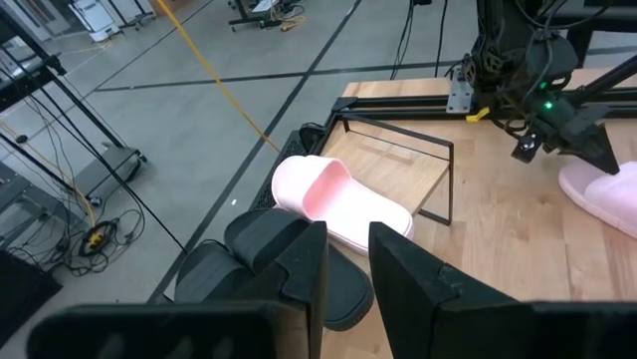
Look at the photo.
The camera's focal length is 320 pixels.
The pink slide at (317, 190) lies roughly 346 mm from the fingertips.
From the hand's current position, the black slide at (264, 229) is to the left.
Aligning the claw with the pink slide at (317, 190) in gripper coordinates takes 17 mm to the left and 111 mm down.
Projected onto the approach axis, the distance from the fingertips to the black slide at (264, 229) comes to 280 mm.
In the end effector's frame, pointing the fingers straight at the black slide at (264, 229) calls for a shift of 86 mm to the left and 147 mm down.
